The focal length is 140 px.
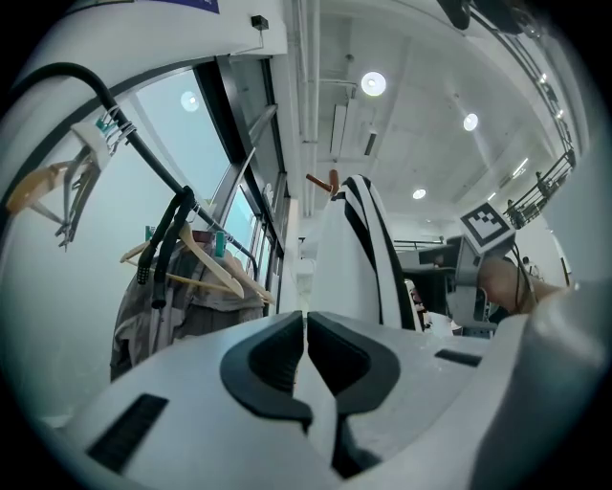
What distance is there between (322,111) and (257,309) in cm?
410.8

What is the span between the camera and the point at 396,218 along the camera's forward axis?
5323 mm

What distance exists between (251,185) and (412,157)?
476.6 centimetres

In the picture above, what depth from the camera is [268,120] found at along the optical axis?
1.70m

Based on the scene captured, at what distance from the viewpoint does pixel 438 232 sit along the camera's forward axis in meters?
5.14

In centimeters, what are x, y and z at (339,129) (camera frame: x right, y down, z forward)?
(90.0, -287.7, 306.9)

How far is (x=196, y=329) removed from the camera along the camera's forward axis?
291mm

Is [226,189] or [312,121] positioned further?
[312,121]

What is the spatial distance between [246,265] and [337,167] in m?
4.04

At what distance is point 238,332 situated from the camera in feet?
0.23

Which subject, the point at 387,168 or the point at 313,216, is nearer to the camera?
the point at 387,168

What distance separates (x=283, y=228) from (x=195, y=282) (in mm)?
3784

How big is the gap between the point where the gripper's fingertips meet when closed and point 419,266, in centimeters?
16.3

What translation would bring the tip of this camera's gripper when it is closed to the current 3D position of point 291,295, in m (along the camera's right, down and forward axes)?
(-0.343, 1.270, 3.402)

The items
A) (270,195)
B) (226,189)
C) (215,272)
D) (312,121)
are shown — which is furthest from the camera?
(312,121)

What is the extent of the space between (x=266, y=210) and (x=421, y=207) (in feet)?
21.24

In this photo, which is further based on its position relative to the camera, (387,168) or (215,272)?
(387,168)

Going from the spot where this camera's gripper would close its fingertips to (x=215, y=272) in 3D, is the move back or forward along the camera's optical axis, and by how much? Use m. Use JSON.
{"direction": "forward", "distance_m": 0.187}

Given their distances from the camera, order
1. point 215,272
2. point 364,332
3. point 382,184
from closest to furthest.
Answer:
point 364,332, point 215,272, point 382,184

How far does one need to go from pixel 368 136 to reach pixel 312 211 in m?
3.10

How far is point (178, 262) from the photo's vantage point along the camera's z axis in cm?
34.5

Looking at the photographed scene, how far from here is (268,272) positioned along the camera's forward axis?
2.47m

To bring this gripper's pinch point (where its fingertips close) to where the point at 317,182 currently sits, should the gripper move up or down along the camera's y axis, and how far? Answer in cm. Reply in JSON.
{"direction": "up", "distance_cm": 24.8}

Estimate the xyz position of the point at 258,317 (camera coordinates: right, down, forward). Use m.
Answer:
(-0.133, 0.216, 0.382)

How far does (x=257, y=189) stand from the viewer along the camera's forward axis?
63.81 inches

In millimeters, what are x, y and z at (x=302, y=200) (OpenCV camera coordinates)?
(-63, -1441, 4797)

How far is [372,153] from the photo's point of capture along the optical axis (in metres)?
3.58
